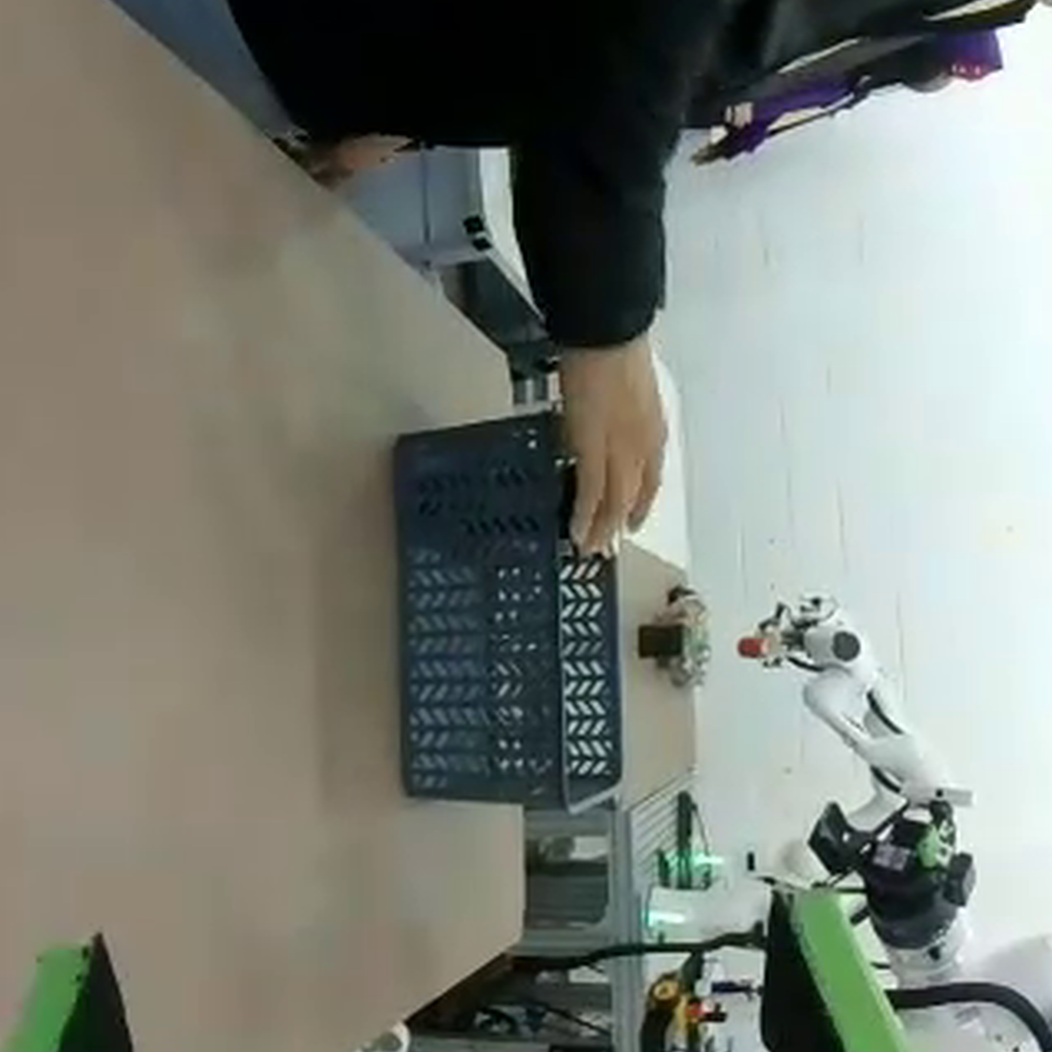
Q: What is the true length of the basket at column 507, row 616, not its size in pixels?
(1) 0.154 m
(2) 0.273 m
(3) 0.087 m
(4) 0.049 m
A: 2
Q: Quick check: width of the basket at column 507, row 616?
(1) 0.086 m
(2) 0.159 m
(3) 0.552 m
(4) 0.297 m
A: 2
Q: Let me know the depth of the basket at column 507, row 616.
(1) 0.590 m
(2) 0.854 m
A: 2
